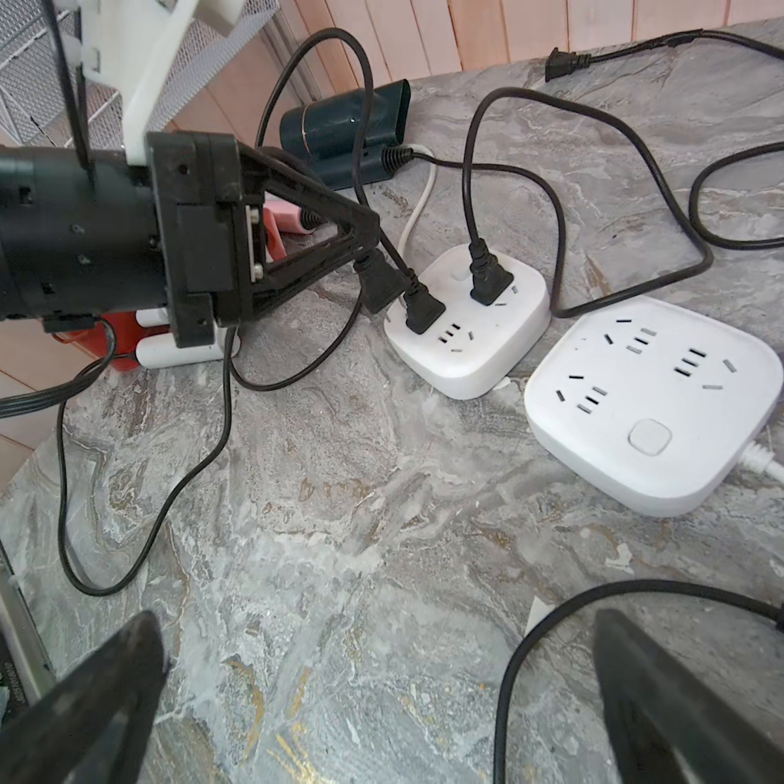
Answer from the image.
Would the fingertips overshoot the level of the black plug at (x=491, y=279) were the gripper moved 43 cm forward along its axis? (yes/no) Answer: yes
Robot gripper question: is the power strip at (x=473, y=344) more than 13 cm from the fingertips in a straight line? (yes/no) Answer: yes
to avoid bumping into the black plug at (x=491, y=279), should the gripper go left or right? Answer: left
